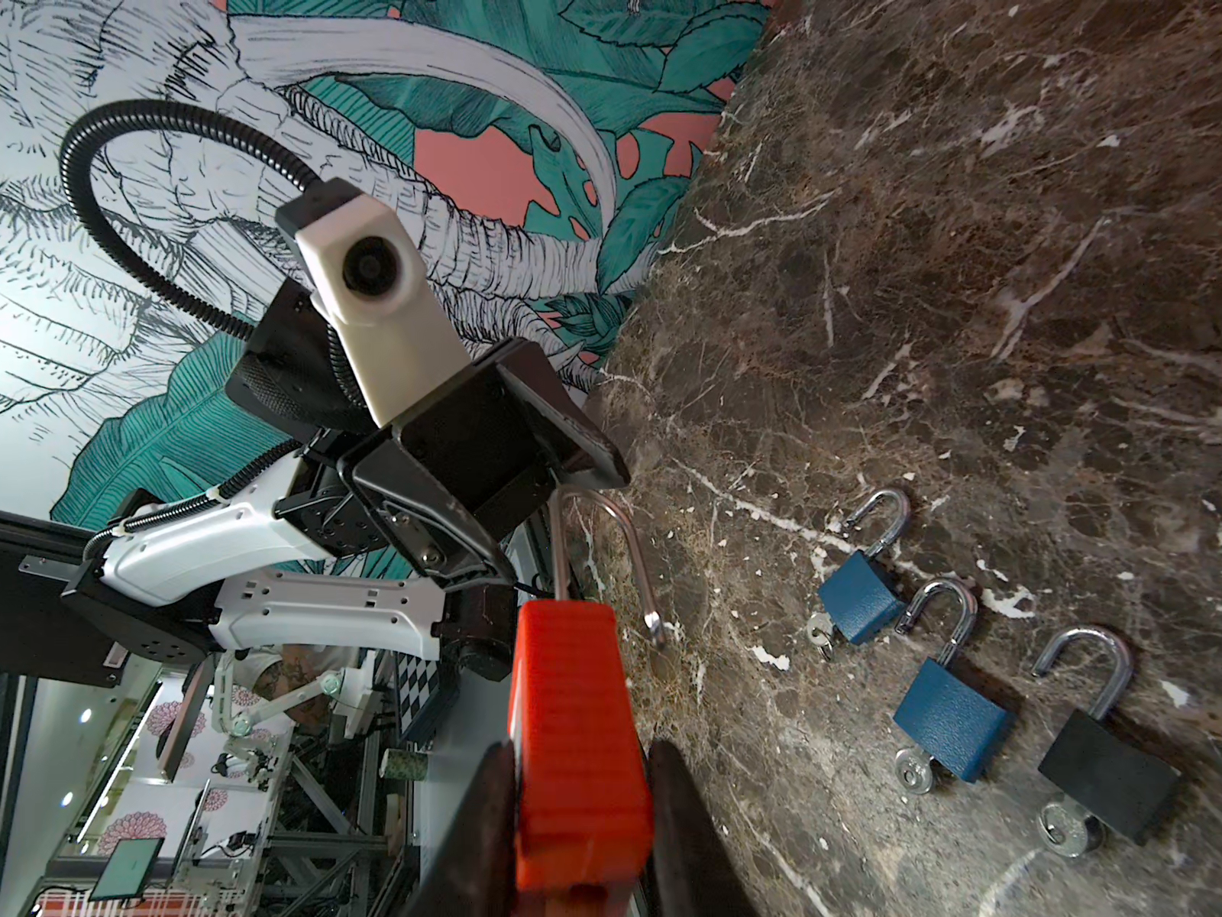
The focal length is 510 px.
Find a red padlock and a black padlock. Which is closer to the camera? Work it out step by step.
Red padlock: at (578, 739), depth ≈ 8.5 cm
Black padlock: at (1109, 781), depth ≈ 18.3 cm
Depths: 8.5 < 18.3
Answer: red padlock
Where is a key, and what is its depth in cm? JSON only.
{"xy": [910, 769], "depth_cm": 24.6}
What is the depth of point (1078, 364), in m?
0.238
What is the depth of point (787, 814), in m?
0.295
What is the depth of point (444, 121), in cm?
60.2
